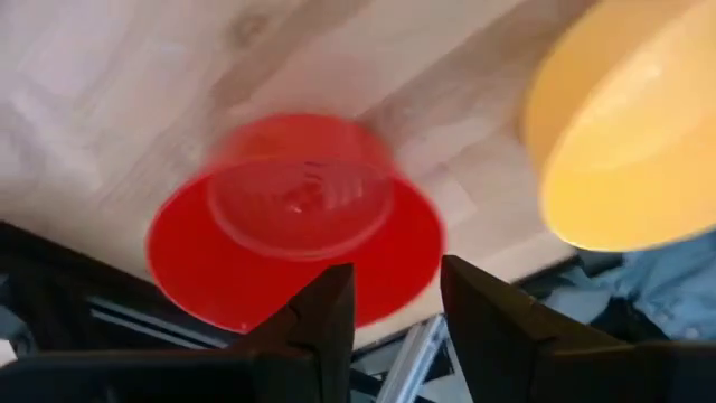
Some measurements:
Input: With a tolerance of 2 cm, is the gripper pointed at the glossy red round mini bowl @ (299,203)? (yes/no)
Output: no
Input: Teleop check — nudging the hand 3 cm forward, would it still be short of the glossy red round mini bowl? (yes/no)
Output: yes
